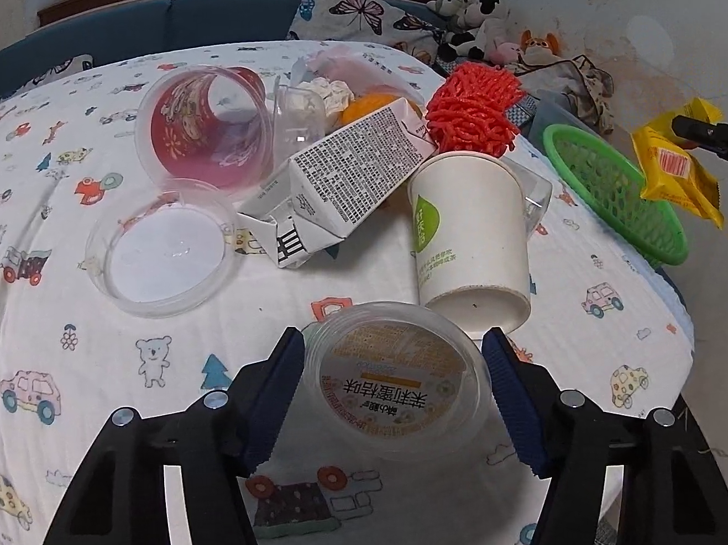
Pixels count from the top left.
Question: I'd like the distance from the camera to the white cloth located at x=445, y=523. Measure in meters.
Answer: about 0.11m

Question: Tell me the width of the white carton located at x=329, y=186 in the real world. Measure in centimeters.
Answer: about 4cm

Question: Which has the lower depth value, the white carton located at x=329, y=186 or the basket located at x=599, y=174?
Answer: the white carton

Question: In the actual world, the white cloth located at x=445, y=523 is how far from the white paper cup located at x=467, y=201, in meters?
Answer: about 0.15m

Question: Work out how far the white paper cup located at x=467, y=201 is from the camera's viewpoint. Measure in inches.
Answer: about 6in

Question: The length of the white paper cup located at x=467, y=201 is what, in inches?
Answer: about 4in

